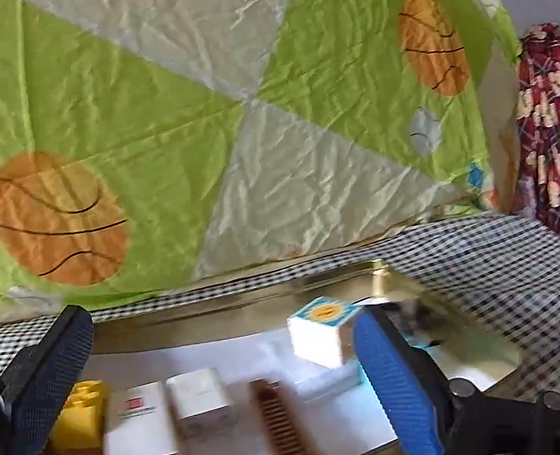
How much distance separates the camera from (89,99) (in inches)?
12.89

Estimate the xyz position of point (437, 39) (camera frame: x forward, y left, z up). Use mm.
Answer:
(457, -245, 270)

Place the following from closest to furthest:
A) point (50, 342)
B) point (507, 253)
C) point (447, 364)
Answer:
point (50, 342)
point (447, 364)
point (507, 253)

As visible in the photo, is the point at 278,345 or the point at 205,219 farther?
the point at 205,219

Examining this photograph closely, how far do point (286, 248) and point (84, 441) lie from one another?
1.057 feet

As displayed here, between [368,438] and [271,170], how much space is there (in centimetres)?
30.3

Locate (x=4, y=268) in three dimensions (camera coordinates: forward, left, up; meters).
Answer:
(0.327, 0.307, -0.052)

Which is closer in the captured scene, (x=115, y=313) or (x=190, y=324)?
(x=190, y=324)

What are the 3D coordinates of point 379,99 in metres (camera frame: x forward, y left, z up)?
(0.447, -0.134, 0.163)

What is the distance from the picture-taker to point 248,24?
1.220ft

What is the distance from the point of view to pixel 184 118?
0.37 meters

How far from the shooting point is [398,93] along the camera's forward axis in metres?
0.46

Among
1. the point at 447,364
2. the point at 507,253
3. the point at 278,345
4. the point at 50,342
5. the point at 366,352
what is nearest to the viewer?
the point at 50,342

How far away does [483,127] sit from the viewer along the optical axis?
1.641ft

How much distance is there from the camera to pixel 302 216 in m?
0.44

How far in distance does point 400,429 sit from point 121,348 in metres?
0.28

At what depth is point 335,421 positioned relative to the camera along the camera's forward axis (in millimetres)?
209

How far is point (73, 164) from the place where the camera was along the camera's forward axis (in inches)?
13.18

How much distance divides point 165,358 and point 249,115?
0.875 ft

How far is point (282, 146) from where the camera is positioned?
414 mm

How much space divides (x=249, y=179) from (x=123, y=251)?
0.16 m

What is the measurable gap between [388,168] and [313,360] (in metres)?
0.31

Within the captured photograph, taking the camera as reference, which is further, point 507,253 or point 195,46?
point 507,253
